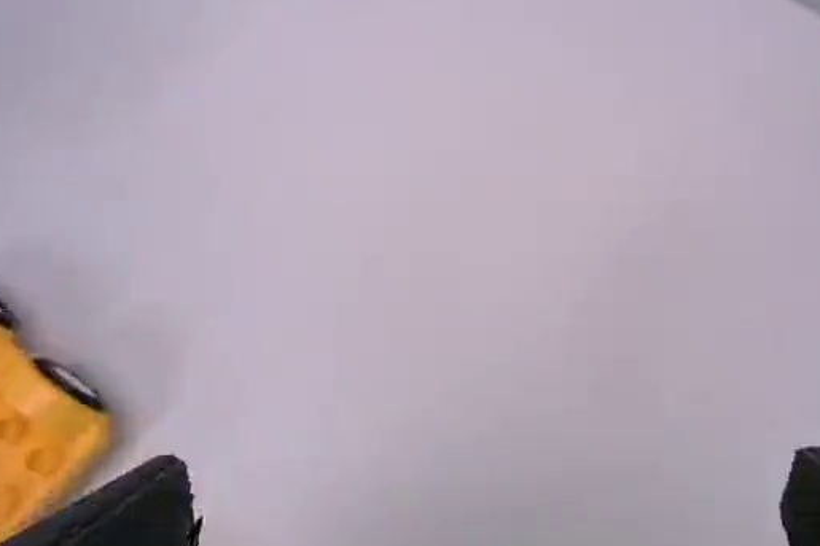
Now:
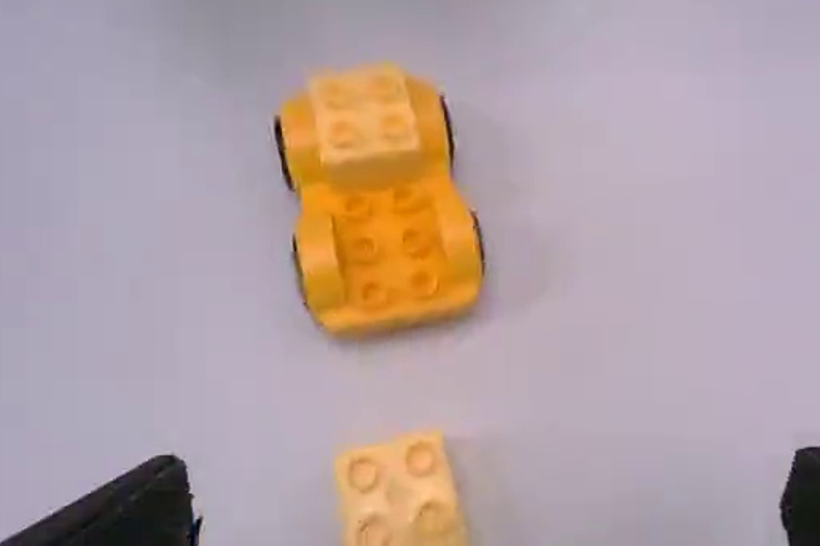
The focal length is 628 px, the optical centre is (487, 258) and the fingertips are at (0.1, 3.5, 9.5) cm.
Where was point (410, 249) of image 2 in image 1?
[8, 438]
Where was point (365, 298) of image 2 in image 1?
out of view
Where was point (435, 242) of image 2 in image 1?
[23, 419]
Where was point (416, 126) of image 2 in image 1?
out of view
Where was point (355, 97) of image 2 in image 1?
out of view
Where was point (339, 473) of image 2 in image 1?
out of view
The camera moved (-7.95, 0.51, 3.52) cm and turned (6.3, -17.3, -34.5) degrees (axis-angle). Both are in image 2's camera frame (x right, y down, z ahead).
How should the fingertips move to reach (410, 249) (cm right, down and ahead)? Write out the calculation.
Match in image 1: (8, 438)
Lens distortion: small
With the camera's turn undone = (8, 438) rotated by (-6.3, 17.3, 34.5) degrees = (215, 264)
Disparity in x = 215 - 410 = -195 px
Pixels from centre = 215 - 487 = -272 px
Depth = (focal length * move right - pixels from centre * move ahead) / disparity = (628 * (-7.95) - (-272) * 3.52) / (-195) = (-4992.6 - (-957.44)) / (-195) = -4035.16 / (-195) = 20.7 cm
Right of the camera = (x - centre x) * depth / focal length = (410 - 487) * 20.7 / 628 = -2.5 cm
Down from the camera = (y - centre y) * depth / focal length = (249 - 258) * 20.7 / 628 = -0.3 cm
Offset = (right, down, depth) - fingertips = (-2.5, -0.3, 20.7) - (0.1, 3.5, 9.5) = (-2.6, -3.8, 11.2) cm
Would closing now pinch that exact spot? no
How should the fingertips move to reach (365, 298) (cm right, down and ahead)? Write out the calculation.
Match in image 1: out of view, so can't triangulate
Depth ~ 19.2 cm
Right of the camera = (x - centre x) * depth / focal length = (365 - 487) * 19.2 / 628 = -3.7 cm
Down from the camera = (y - centre y) * depth / focal length = (298 - 258) * 19.2 / 628 = 1.2 cm
Offset = (right, down, depth) - fingertips = (-3.7, 1.2, 19.2) - (0.1, 3.5, 9.5) = (-3.8, -2.3, 9.7) cm
Would closing now pinch that exact spot? no
